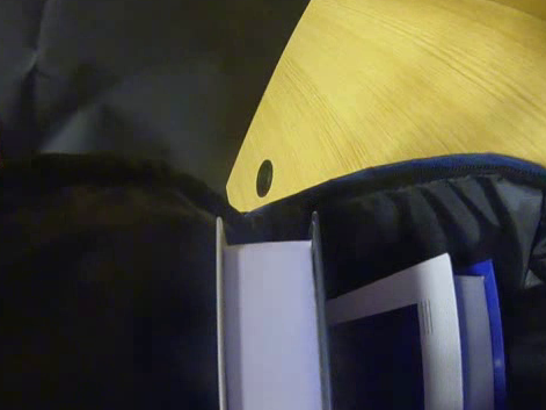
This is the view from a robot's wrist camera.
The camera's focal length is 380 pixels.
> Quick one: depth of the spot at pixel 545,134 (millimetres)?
155mm
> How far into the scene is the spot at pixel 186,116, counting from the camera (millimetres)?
512mm
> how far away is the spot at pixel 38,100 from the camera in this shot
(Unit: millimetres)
397mm
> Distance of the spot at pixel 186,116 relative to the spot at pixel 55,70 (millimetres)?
201mm
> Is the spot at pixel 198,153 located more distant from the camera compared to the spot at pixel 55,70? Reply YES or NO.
YES
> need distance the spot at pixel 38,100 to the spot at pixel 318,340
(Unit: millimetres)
476mm
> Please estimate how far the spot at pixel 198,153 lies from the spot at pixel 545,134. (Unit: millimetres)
487mm
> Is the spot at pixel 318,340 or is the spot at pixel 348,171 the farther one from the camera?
the spot at pixel 348,171
